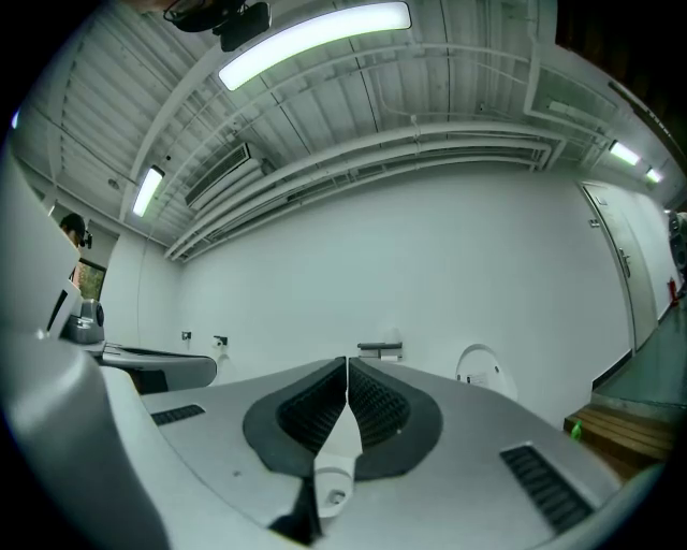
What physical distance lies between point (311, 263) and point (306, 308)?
0.431 meters

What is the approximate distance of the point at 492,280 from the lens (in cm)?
95.7

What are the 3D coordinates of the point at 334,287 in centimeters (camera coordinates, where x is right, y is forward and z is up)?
(-9.2, 136.4, -9.8)

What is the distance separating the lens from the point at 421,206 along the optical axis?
1.343 meters

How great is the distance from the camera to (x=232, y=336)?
1.617 metres

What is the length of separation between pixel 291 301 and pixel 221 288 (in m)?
1.325

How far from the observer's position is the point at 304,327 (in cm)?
134.1

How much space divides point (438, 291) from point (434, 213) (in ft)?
2.330

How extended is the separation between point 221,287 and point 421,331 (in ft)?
8.084

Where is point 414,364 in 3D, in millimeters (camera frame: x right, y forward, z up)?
(474, 975, -606)

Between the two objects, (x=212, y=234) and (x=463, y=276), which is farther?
(x=212, y=234)

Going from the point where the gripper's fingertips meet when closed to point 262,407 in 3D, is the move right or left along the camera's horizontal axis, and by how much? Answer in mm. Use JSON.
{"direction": "left", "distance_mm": 28}

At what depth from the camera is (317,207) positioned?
69.79 inches

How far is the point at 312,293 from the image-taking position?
4.643 ft

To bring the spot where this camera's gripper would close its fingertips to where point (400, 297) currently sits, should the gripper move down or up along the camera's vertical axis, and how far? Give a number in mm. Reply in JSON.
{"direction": "down", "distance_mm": 104}

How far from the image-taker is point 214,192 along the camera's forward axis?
1.561 m

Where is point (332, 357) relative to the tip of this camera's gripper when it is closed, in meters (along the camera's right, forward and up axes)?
(-0.095, 1.077, -0.581)

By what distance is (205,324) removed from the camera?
1.882 meters

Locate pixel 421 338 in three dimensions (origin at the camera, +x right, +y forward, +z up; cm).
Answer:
(52.4, 101.6, -43.5)

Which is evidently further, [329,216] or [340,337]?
[329,216]

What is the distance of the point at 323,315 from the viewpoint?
1.317m

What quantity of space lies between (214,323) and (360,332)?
2.018 m

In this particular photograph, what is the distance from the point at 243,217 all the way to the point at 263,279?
1.079m

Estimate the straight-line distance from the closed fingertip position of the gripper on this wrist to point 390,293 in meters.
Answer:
1.141

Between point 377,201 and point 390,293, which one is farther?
point 377,201

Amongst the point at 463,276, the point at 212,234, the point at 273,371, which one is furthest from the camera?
the point at 212,234

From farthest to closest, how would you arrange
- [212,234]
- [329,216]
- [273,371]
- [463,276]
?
1. [212,234]
2. [329,216]
3. [273,371]
4. [463,276]
